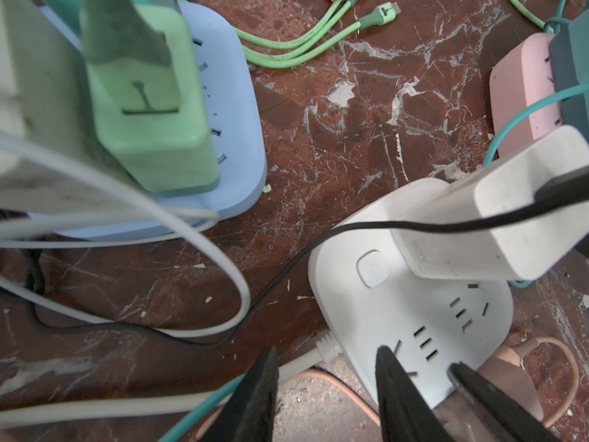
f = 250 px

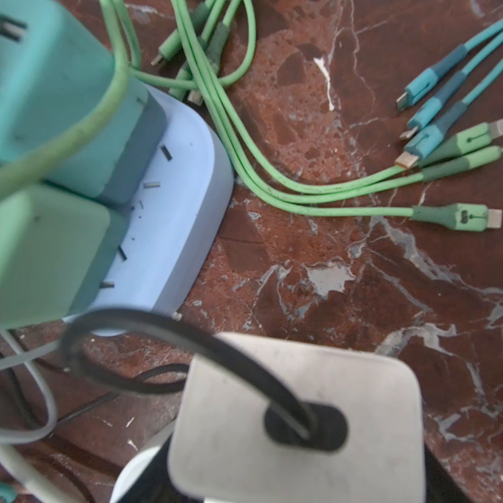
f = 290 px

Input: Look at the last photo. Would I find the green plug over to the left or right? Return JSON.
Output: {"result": "right"}
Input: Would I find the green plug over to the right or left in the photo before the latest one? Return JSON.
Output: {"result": "left"}
